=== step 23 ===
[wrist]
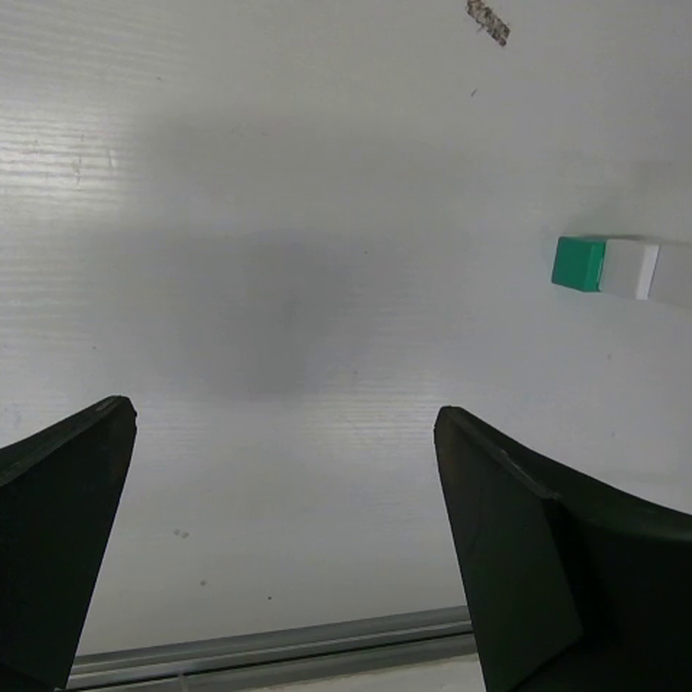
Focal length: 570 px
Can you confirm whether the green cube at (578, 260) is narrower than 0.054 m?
Yep

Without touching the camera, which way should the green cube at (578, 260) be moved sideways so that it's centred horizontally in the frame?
Left

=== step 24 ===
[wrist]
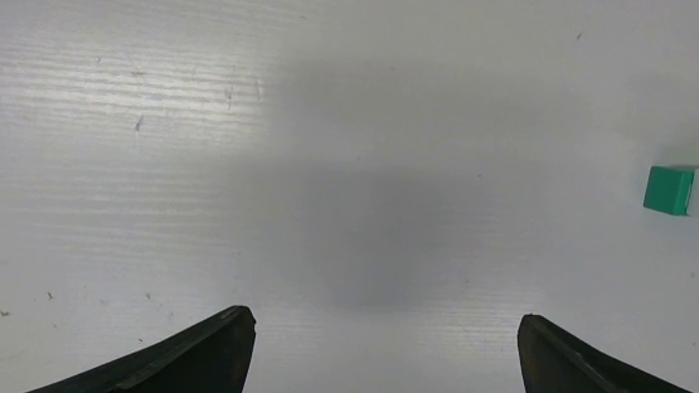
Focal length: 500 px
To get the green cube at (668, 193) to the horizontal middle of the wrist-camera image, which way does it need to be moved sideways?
Left

